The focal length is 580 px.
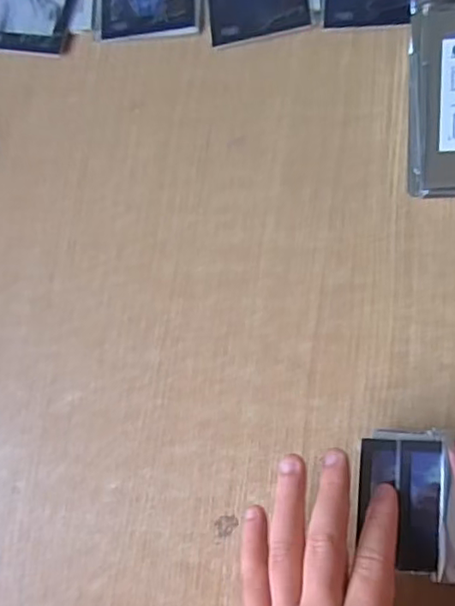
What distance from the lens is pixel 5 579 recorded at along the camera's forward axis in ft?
1.223

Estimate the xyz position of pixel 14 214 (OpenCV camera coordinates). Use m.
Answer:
(-0.147, -0.058, 0.448)

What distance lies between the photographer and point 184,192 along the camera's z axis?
0.419 meters

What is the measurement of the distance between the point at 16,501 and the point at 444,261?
31.7cm

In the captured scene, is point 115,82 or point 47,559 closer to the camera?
point 47,559

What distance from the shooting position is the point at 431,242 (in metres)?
0.365

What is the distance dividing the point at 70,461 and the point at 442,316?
0.256 m

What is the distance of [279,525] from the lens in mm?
288

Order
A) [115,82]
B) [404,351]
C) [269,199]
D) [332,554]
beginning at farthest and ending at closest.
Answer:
[115,82], [269,199], [404,351], [332,554]

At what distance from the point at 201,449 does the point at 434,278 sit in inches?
7.16

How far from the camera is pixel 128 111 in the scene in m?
0.447

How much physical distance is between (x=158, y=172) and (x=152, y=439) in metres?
0.182

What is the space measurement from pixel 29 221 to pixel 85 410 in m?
0.142

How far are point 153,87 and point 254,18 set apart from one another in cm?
8.4

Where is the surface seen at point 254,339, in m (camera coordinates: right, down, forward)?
(0.018, 0.024, 0.378)

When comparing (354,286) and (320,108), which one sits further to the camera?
(320,108)

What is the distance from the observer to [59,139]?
0.455 meters

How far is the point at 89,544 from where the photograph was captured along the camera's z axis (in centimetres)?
36.6

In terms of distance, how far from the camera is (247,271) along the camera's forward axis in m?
0.392

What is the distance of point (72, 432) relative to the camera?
15.33 inches

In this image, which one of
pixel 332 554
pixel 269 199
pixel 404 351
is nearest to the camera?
pixel 332 554

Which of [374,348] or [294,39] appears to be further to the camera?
[294,39]

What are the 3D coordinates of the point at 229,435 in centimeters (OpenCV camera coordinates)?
(0.1, 8.4, 36.4)
